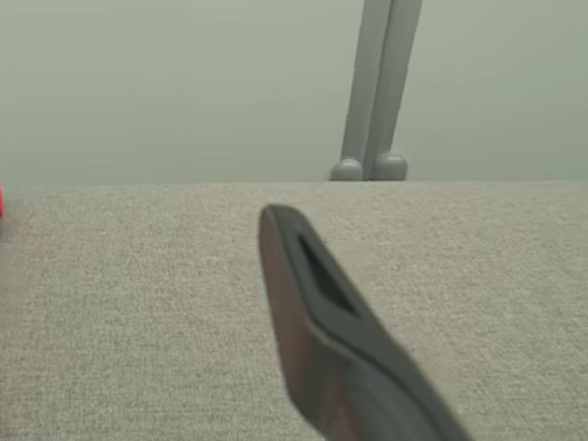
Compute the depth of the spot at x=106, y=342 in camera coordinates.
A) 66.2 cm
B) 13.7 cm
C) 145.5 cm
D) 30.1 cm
D
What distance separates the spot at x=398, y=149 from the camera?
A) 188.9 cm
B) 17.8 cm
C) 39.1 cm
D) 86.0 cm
D
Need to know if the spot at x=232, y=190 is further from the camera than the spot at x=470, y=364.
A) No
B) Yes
B
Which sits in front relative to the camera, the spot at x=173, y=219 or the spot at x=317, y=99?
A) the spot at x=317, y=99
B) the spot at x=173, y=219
B
